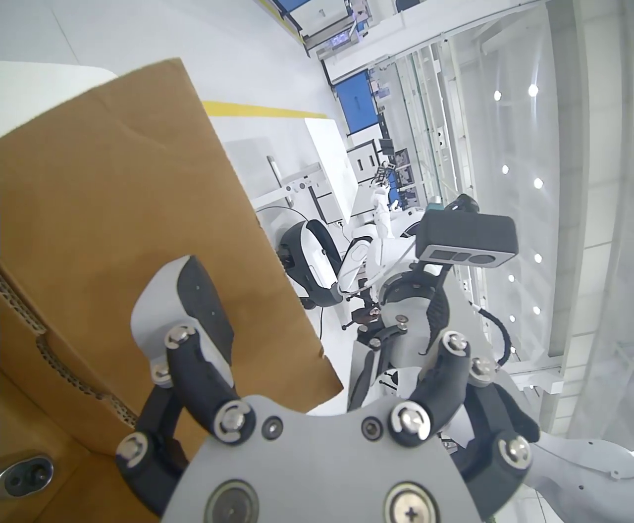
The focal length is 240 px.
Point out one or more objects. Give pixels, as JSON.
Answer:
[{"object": "ribbed black cable", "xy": [507, 340]}]

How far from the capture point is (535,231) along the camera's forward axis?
5543 mm

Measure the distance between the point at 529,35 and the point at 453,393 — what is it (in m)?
7.013

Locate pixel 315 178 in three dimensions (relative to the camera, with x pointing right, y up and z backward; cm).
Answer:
(-4.3, 49.9, -140.2)

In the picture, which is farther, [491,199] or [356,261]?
[491,199]

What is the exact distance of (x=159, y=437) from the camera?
0.218ft

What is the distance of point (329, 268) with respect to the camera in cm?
191.7

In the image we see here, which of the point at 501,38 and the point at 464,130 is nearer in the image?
the point at 501,38

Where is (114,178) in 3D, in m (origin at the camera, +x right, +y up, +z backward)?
(-0.091, 0.036, -0.098)

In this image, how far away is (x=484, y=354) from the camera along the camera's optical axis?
0.082 metres

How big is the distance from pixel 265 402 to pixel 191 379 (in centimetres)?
2.5

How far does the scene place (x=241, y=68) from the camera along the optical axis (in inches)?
83.21

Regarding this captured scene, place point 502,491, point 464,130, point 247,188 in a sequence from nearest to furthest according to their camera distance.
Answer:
1. point 502,491
2. point 247,188
3. point 464,130

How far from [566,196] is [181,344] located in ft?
22.447

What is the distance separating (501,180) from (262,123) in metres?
6.374

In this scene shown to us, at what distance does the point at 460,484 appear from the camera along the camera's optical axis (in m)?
0.048

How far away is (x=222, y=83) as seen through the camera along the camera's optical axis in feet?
5.800

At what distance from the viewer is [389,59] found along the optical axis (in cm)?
510.0
